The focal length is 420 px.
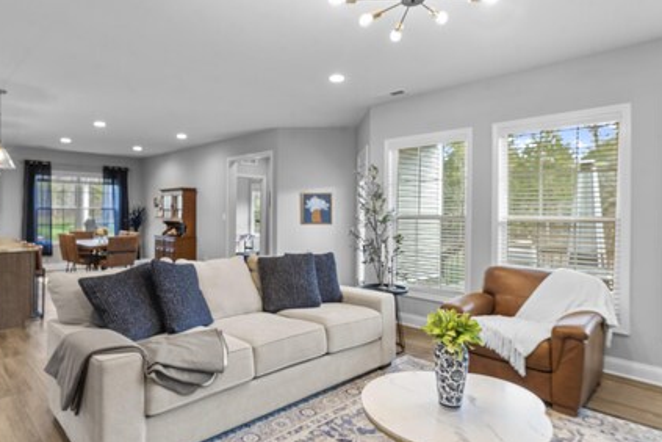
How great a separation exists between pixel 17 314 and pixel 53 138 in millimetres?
4409

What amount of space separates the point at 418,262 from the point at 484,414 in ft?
10.1

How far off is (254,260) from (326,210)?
10.2 ft

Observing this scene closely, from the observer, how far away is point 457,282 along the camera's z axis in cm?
467

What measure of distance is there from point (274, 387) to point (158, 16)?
8.79 ft

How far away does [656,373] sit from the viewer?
350cm

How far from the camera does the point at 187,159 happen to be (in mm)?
8997

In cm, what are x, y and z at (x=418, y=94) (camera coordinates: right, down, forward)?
(100, -147, 489)

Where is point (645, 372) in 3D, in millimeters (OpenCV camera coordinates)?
(2464, 1183, 3542)

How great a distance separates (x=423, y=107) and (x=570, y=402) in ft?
10.5

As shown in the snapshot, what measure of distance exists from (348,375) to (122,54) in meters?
3.32

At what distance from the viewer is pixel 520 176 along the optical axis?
13.9 feet

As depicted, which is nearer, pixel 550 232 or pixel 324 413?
pixel 324 413

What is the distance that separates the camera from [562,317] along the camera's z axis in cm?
326

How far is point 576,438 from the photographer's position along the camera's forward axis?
8.61 feet

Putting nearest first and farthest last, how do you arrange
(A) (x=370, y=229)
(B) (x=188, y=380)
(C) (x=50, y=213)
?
(B) (x=188, y=380)
(A) (x=370, y=229)
(C) (x=50, y=213)

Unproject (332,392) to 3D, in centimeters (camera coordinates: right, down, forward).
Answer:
(0, 124, 310)

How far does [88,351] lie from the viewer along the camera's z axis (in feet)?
6.38

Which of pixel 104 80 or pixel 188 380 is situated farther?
pixel 104 80

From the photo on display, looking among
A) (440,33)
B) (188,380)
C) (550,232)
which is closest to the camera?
(188,380)

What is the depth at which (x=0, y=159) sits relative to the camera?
466cm

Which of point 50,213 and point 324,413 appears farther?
point 50,213

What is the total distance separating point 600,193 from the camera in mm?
3802
